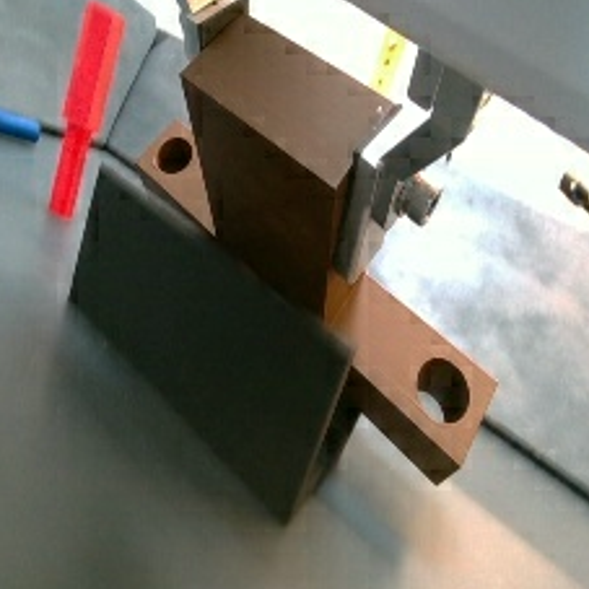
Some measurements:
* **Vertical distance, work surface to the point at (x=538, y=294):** 85 mm
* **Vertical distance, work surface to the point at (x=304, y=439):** 22 mm
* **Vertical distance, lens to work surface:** 78 mm
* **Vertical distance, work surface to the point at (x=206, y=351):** 22 mm
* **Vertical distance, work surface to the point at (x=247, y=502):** 0 mm
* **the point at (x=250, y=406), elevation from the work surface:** 18 mm
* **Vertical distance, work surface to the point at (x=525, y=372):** 38 mm
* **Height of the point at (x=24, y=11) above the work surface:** 82 mm
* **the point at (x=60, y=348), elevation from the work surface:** 0 mm
